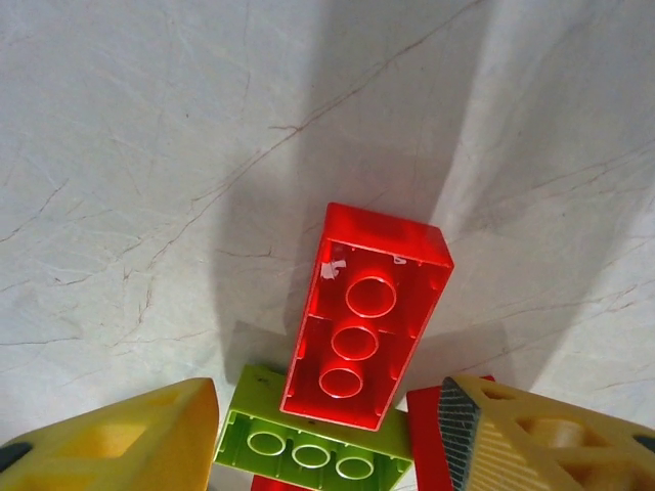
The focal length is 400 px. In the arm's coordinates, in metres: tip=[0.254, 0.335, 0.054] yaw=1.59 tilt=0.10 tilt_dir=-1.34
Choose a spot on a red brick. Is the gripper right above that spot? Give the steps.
Red brick: pixel (363, 317)
Going straight down, the gripper lands at: (335, 340)
Offset right in the image ≈ 0.007 m
Offset up in the image ≈ 0.009 m
Image right, in the arm's axes = (cos(yaw), sin(yaw)) = (cos(1.59), sin(1.59)) = (-0.019, 1.000)
Image up, in the arm's axes = (-sin(yaw), cos(yaw)) = (-1.000, -0.019)
Move = offset right * image right + offset up * image up = 0.007 * (-0.019, 1.000) + 0.009 * (-1.000, -0.019) = (-0.009, 0.007) m
New position = tip + move = (0.254, 0.335) + (-0.009, 0.007) = (0.245, 0.342) m
Distance to move = sqrt((-0.009)^2 + 0.007^2) = 0.011 m
Lined up (within 0.02 m)? 0.011 < 0.02, so yes
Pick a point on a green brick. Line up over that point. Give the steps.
Green brick: pixel (307, 445)
Going straight down, the gripper lands at: (335, 340)
Offset right in the image ≈ -0.010 m
Offset up in the image ≈ -0.046 m
Image right, in the arm's axes = (cos(yaw), sin(yaw)) = (cos(1.59), sin(1.59)) = (-0.019, 1.000)
Image up, in the arm's axes = (-sin(yaw), cos(yaw)) = (-1.000, -0.019)
Move = offset right * image right + offset up * image up = -0.010 * (-0.019, 1.000) + (-0.046) * (-1.000, -0.019) = (0.046, -0.009) m
New position = tip + move = (0.254, 0.335) + (0.046, -0.009) = (0.300, 0.326) m
Distance to move = sqrt(0.046^2 + (-0.009)^2) = 0.047 m
Lined up before moving (within 0.02 m)? 0.047 >= 0.02, so no
